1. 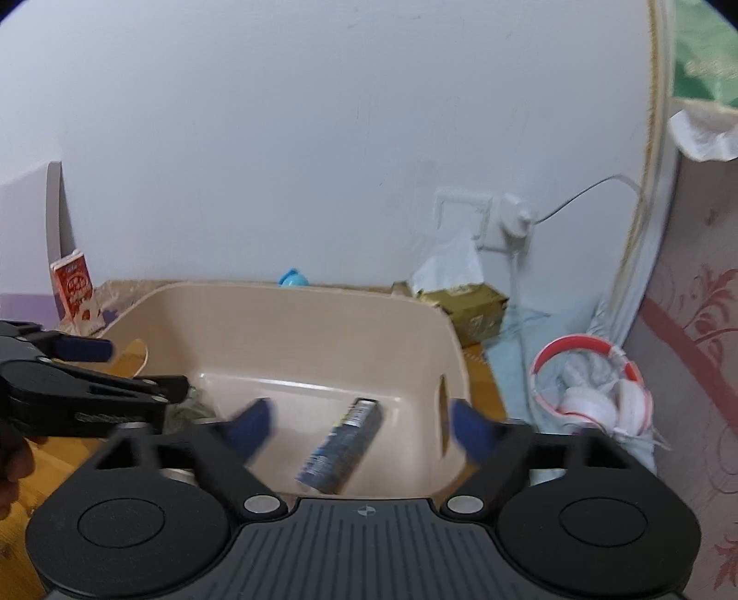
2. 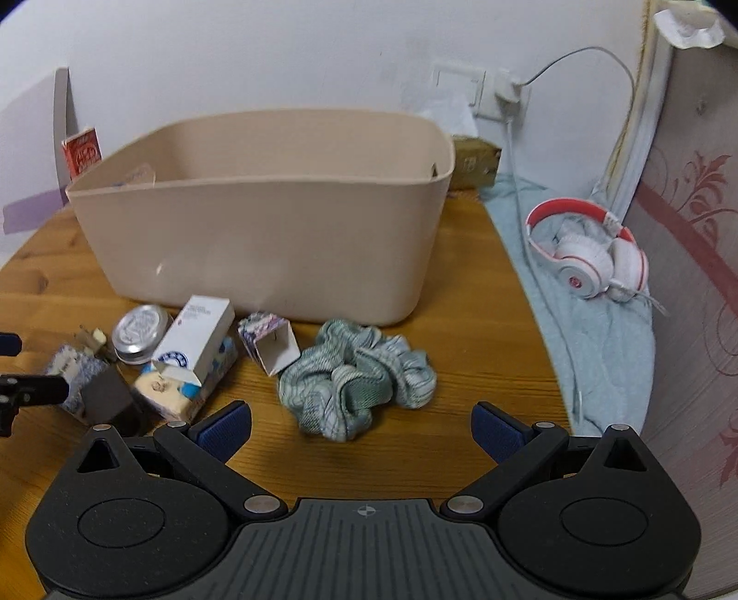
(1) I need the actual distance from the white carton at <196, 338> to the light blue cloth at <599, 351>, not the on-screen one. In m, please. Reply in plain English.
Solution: The segment joining the white carton at <196, 338> and the light blue cloth at <599, 351> has a length of 0.458 m.
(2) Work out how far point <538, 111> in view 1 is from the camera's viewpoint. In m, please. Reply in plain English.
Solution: Along the camera's viewing axis, point <538, 111> in view 1 is 0.412 m out.
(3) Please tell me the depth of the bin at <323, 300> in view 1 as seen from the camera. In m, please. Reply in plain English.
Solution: The distance between the lens and the bin at <323, 300> in view 1 is 0.322 m.
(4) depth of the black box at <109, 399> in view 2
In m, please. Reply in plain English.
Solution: The z-distance from the camera to the black box at <109, 399> in view 2 is 0.161 m.
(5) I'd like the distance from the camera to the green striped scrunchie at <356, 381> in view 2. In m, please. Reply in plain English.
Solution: From the lens, the green striped scrunchie at <356, 381> in view 2 is about 0.167 m away.
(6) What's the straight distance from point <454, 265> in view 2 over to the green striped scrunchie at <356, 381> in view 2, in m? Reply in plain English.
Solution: The actual distance between point <454, 265> in view 2 and the green striped scrunchie at <356, 381> in view 2 is close to 0.193 m.
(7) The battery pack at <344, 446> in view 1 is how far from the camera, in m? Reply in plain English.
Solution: The camera sees the battery pack at <344, 446> in view 1 at a depth of 0.285 m.
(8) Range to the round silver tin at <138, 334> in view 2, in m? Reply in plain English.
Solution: Measured from the camera, the round silver tin at <138, 334> in view 2 is 0.211 m away.
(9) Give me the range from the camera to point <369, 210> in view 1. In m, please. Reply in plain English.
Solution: Point <369, 210> in view 1 appears at a camera distance of 0.528 m.
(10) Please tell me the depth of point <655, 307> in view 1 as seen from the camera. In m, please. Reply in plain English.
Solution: From the lens, point <655, 307> in view 1 is about 0.462 m away.
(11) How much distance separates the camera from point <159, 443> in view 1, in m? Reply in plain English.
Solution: The distance from the camera to point <159, 443> in view 1 comes out to 0.074 m.
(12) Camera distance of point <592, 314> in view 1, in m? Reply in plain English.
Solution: From where the picture was taken, point <592, 314> in view 1 is about 0.593 m away.
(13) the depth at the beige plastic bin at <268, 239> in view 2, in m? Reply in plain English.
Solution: In camera coordinates, the beige plastic bin at <268, 239> in view 2 has a depth of 0.187 m.
